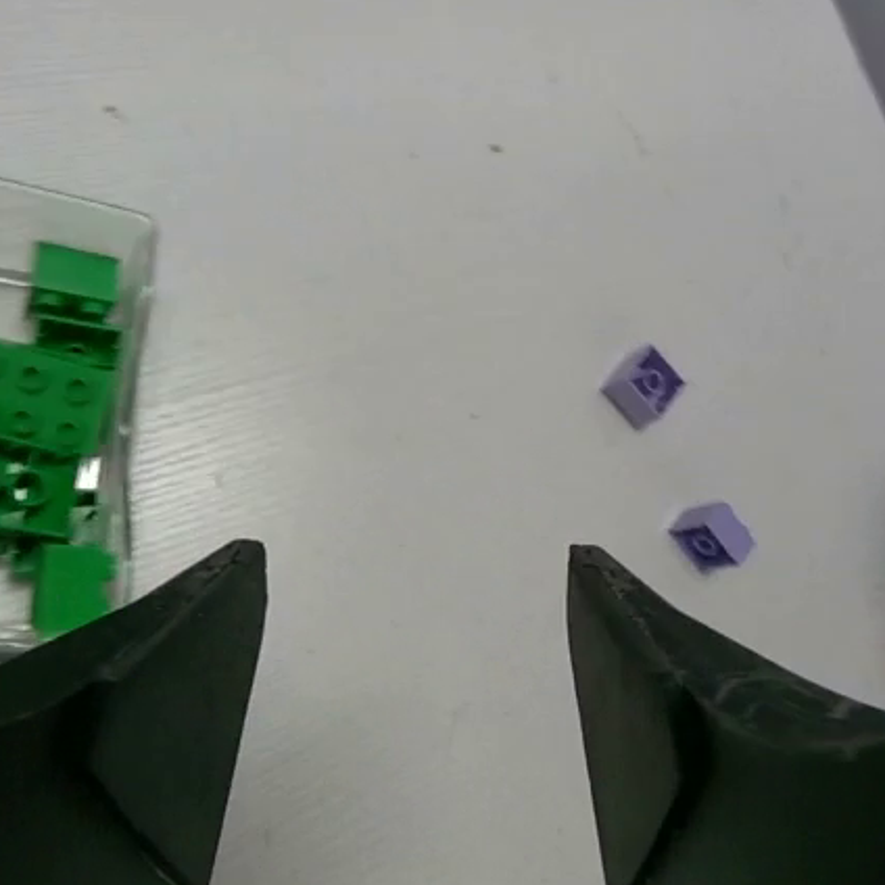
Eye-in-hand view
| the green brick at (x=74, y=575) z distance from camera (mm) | 273 |
